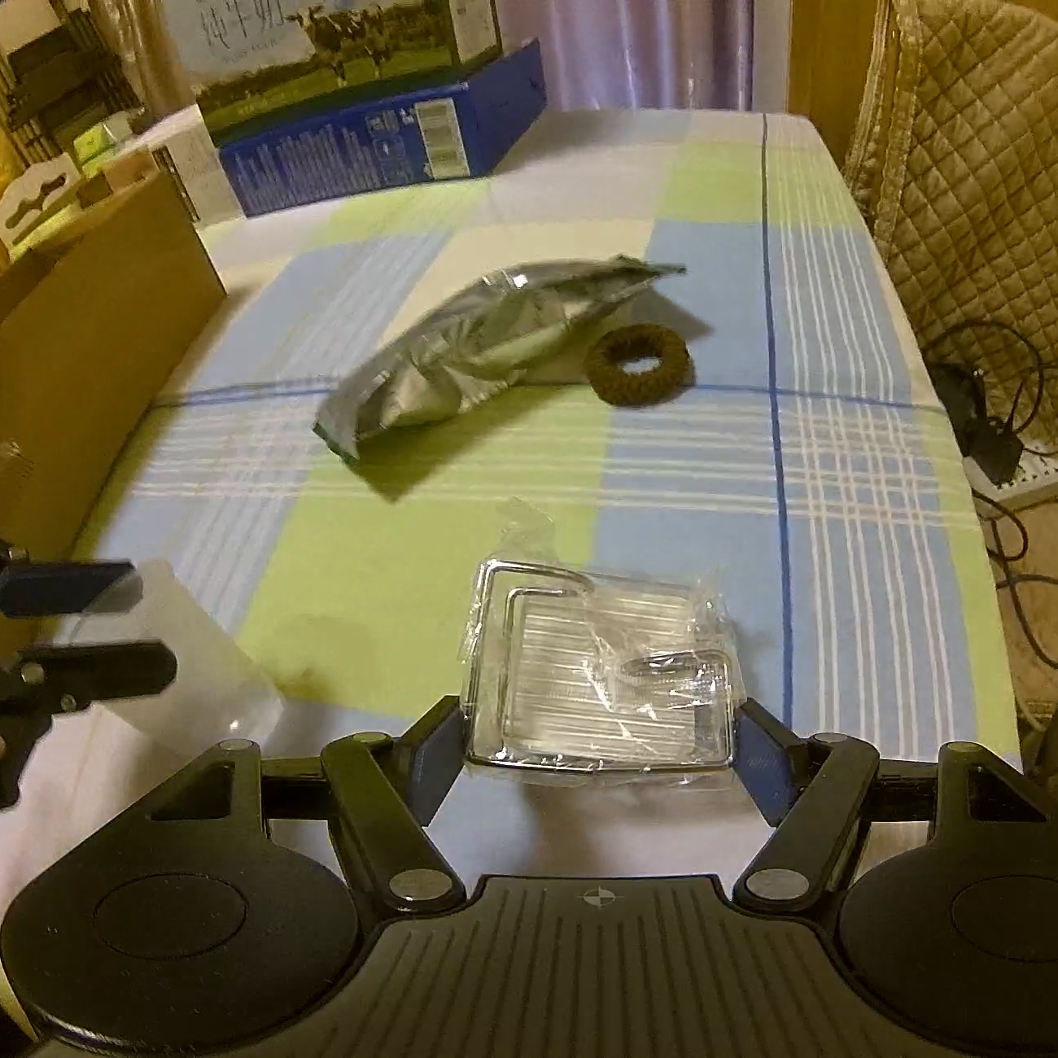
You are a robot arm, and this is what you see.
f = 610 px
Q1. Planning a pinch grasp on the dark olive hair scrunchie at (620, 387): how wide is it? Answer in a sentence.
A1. For the dark olive hair scrunchie at (620, 387), the width is 50 millimetres.

